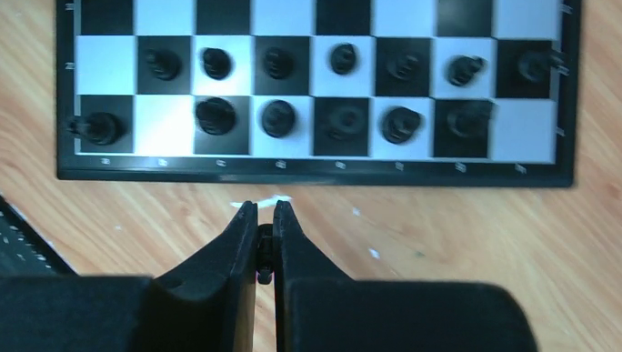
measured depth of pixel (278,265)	8.8 centimetres
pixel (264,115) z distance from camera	20.1 centimetres
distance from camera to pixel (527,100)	20.8 centimetres
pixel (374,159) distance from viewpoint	20.8 centimetres
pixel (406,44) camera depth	20.3 centimetres
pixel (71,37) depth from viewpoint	19.6 centimetres
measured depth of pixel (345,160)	20.7 centimetres
